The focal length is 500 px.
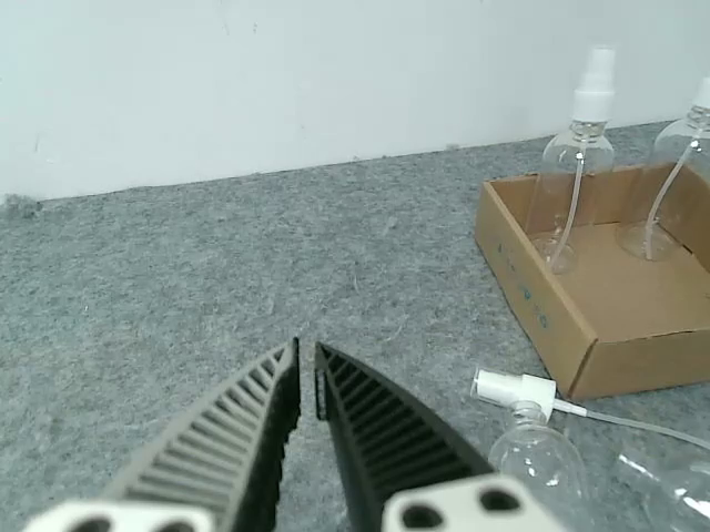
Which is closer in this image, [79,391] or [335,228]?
[79,391]

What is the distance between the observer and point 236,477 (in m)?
0.085

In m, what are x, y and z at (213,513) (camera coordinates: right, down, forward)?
(-0.021, 0.037, 0.077)

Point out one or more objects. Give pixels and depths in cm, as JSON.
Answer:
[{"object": "white wall", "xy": [279, 78], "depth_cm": 55.6}]

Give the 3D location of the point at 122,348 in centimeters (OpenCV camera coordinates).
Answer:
(-18.2, 6.2, 39.6)

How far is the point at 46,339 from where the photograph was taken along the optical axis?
0.406 meters

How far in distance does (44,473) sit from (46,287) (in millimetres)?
194

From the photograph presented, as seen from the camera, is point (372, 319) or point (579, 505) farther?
point (372, 319)

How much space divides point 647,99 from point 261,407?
708 millimetres

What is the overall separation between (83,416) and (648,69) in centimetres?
70.0

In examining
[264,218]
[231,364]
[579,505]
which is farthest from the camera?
[264,218]

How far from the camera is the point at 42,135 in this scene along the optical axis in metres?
0.553

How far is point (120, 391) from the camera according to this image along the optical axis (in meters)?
0.364

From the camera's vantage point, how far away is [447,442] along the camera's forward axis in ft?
0.303

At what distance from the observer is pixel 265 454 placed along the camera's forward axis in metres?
0.095

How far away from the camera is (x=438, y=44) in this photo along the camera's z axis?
561 millimetres

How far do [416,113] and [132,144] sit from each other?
334 millimetres

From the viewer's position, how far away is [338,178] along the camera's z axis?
1.866 ft
